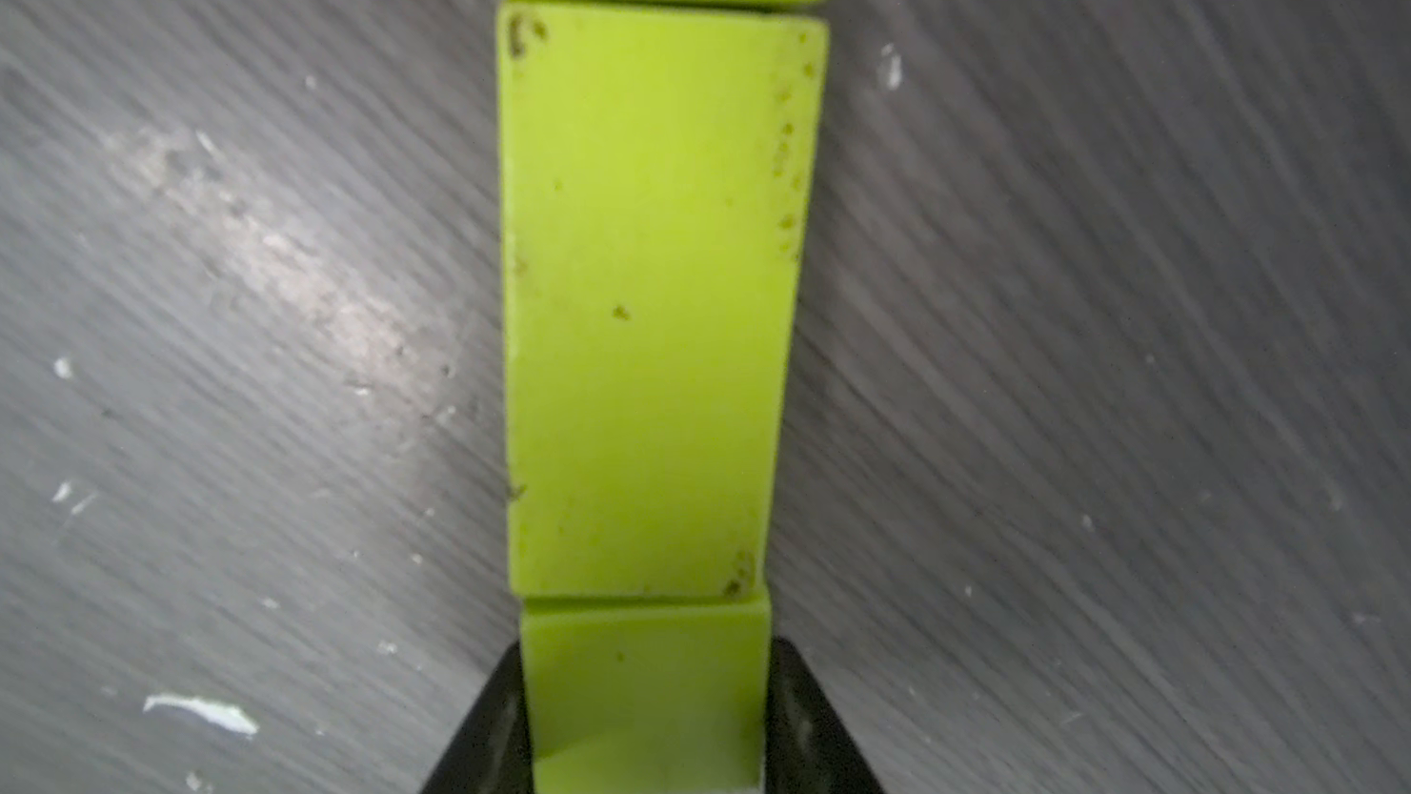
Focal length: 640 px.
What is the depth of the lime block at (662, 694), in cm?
7.8
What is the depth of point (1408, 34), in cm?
7.2
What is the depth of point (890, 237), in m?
0.08
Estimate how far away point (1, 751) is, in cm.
9.6
